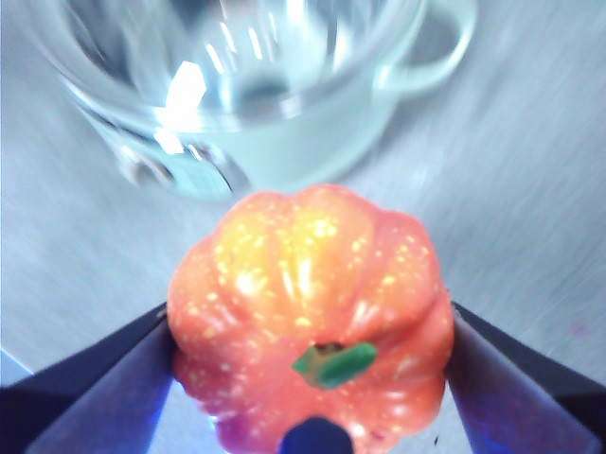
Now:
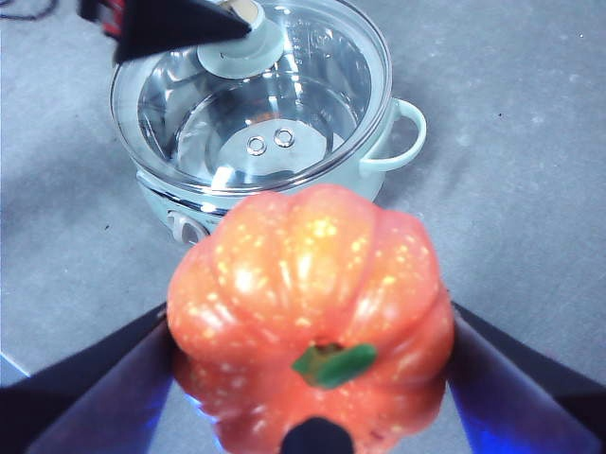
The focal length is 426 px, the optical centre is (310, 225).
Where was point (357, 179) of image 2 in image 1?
[367, 103]
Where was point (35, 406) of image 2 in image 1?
on the gripper
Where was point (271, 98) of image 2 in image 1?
out of view
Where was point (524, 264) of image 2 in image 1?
[564, 210]
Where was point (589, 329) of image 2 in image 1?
out of view
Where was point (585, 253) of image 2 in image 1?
out of view
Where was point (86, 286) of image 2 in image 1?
[31, 222]
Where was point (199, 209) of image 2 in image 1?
[149, 144]
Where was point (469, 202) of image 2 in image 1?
[505, 128]
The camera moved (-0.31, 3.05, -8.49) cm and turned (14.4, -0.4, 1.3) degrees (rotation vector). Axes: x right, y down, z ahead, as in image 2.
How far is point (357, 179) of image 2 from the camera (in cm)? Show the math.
In image 1: (367, 103)
Lens distortion: small
With the camera's turn undone = (367, 103) rotated by (-14.4, 0.4, -1.3) degrees = (366, 212)
Parallax in y = 212 − 179 = 33 px
Pixels from centre = 212 − 225 = -13 px
Depth = (focal length × move down − pixels from centre × move ahead) / parallax = (426 × 3.05 − (-13) × (-8.49)) / 33 = (1299.3 − 110.37) / 33 = 1188.93 / 33 = 36.0 cm
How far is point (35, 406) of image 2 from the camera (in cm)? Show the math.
In image 1: it moves with the camera, so can't triangulate
Depth by eye ≈ 7.2 cm
